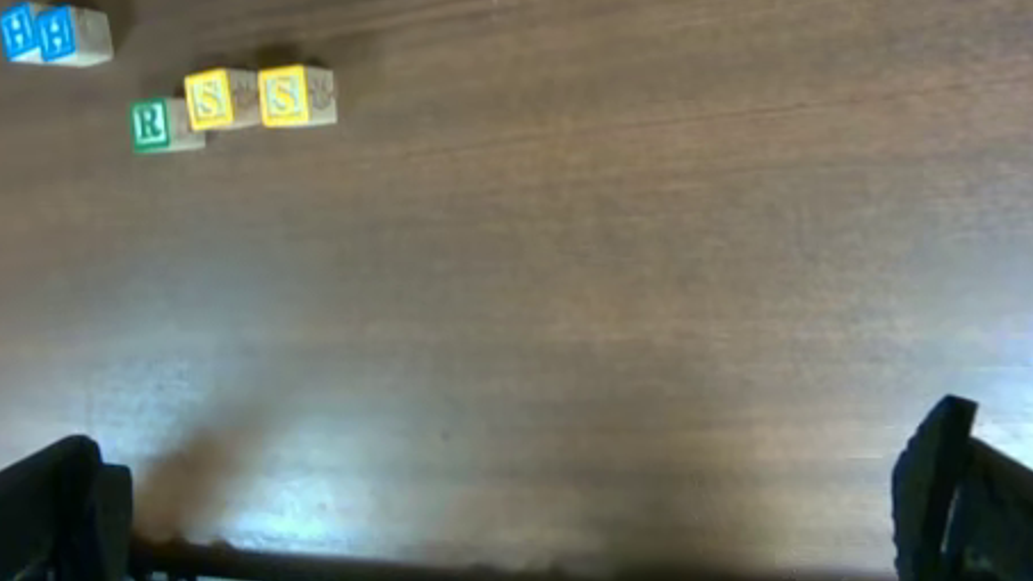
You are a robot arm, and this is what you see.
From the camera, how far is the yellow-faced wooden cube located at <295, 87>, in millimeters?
404 mm.
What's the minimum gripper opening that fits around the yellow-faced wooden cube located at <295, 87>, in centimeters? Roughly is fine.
4 cm.
